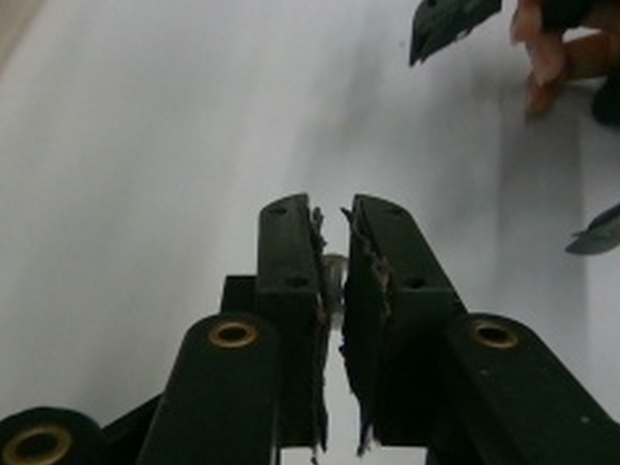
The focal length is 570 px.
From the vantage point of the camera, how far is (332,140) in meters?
0.253

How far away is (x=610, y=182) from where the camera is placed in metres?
0.268

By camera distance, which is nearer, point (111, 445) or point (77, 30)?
point (111, 445)

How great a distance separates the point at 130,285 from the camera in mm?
207

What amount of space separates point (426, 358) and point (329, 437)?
128 mm

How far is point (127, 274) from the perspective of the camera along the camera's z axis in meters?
0.208

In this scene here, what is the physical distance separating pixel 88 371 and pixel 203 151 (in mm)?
100

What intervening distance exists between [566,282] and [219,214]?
145 mm

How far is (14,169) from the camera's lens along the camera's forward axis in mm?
219

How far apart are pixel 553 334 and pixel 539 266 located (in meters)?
0.029

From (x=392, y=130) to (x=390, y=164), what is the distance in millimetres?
19

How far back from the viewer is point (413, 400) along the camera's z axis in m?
0.081

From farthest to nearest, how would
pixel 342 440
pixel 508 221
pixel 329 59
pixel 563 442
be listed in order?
1. pixel 329 59
2. pixel 508 221
3. pixel 342 440
4. pixel 563 442

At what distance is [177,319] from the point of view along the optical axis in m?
0.204

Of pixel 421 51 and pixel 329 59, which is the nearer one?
pixel 421 51

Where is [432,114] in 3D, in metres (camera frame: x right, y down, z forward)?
(0.057, -0.055, 0.269)

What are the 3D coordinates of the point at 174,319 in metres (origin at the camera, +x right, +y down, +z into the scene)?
(-0.049, 0.031, 0.204)

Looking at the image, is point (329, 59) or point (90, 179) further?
point (329, 59)

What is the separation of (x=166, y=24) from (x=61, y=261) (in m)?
0.130

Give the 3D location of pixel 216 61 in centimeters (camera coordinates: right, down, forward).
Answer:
(-4.4, -8.0, 26.3)

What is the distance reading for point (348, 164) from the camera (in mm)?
249

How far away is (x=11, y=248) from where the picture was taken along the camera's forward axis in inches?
8.04

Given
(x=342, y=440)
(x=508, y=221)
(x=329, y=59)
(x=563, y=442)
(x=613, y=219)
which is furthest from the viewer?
(x=329, y=59)
